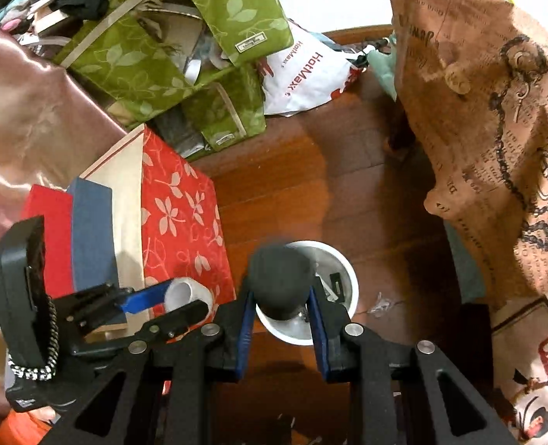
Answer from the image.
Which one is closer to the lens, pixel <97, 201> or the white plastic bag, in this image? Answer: Pixel <97, 201>, I think.
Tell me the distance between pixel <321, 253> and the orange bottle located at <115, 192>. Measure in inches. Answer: I can't tell, because I don't see any orange bottle.
